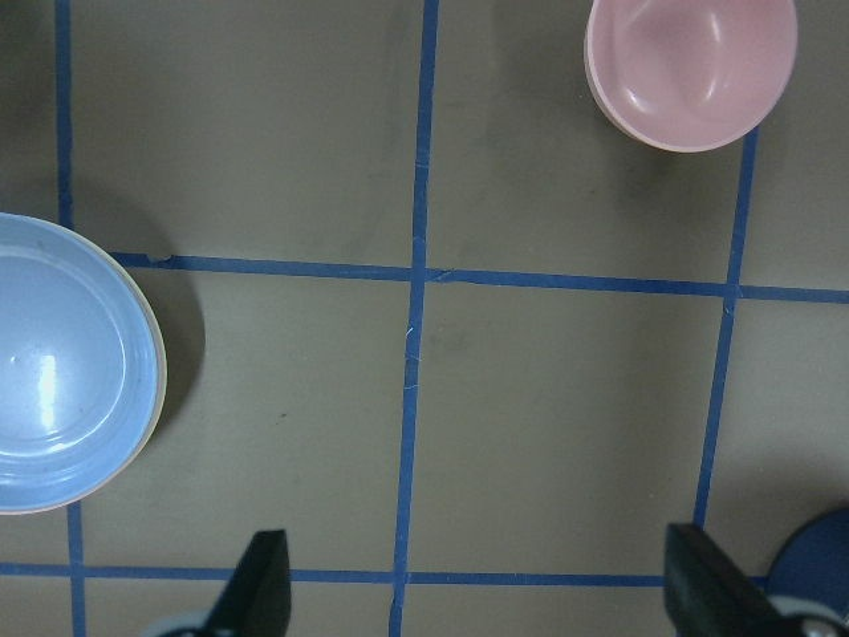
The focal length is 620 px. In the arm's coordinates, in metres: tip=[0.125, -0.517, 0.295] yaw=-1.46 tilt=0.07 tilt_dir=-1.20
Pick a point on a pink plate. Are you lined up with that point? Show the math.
Pink plate: at (685, 73)
Going straight down, the gripper lands at: (418, 359)
Offset right in the image ~ 0.190 m
Offset up in the image ~ 0.199 m
Image right, in the arm's axes = (cos(yaw), sin(yaw)) = (cos(-1.46), sin(-1.46)) = (0.111, -0.994)
Image up, in the arm's axes = (-sin(yaw), cos(yaw)) = (0.994, 0.111)
Move = offset right * image right + offset up * image up = 0.190 * (0.111, -0.994) + 0.199 * (0.994, 0.111) = (0.219, -0.167) m
Goal = tip + move = (0.125, -0.517) + (0.219, -0.167) = (0.344, -0.684) m
Length of the move = sqrt(0.219**2 + (-0.167)**2) = 0.275 m
Lined up (within 0.02 m)? 0.275 >= 0.02, so no
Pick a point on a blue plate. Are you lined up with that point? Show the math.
Blue plate: at (81, 339)
Going straight down, the gripper lands at: (418, 359)
Offset right in the image ~ -0.237 m
Offset up in the image ~ 0.022 m
Image right, in the arm's axes = (cos(yaw), sin(yaw)) = (cos(-1.46), sin(-1.46)) = (0.111, -0.994)
Image up, in the arm's axes = (-sin(yaw), cos(yaw)) = (0.994, 0.111)
Move = offset right * image right + offset up * image up = -0.237 * (0.111, -0.994) + 0.022 * (0.994, 0.111) = (-0.004, 0.238) m
Goal = tip + move = (0.125, -0.517) + (-0.004, 0.238) = (0.121, -0.279) m
Length of the move = sqrt((-0.004)**2 + 0.238**2) = 0.238 m
Lined up (within 0.02 m)? 0.238 >= 0.02, so no
